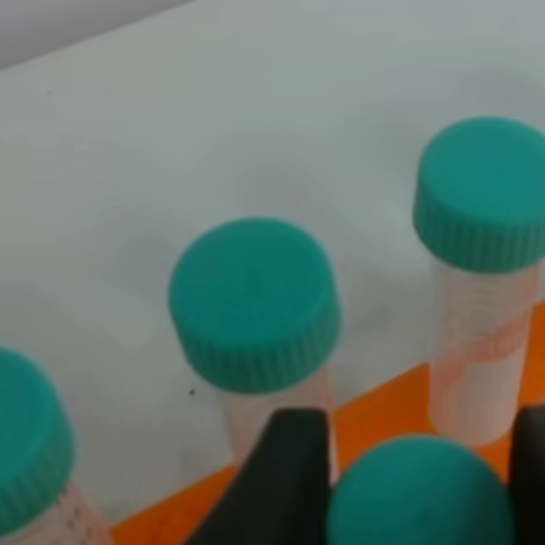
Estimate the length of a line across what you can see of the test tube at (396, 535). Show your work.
True size: about 1.8 cm
Opposite edges: (327, 535), (513, 535)
Apparent size = 513 - 327 = 186 px
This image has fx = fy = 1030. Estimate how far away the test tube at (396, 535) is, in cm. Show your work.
Depth = focal length * true size / apparent size = 1030 * 1.8 / 186 = 10.0 cm
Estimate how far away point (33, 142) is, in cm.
35.8
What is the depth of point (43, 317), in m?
0.30
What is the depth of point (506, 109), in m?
0.36
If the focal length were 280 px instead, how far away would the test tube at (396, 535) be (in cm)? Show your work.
Depth = focal length * true size / apparent size = 280 * 1.8 / 186 = 2.7 cm
